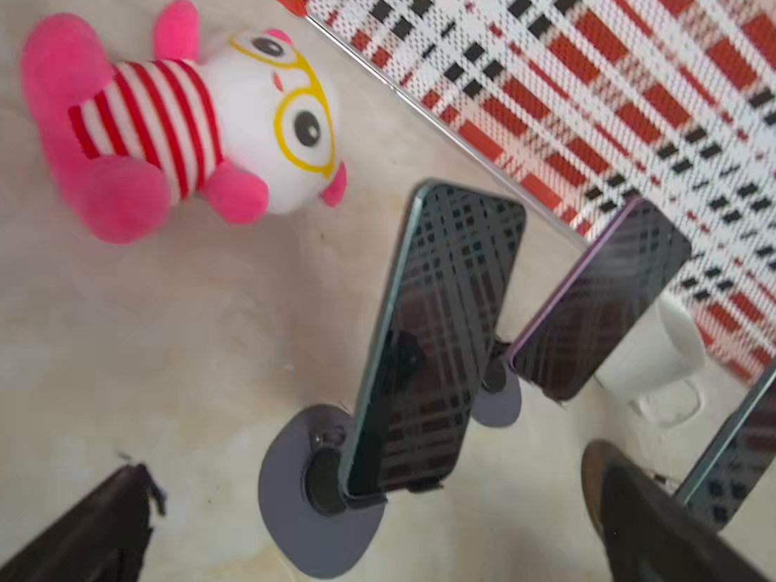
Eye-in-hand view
<question>Where should a text box go to avoid covering the plush toy, right or left?</question>
<answer>right</answer>
<question>If x were measured leftward from the right edge, which of the plush toy and the image centre would have the higher x, the centre or the object?</question>
<answer>the object</answer>
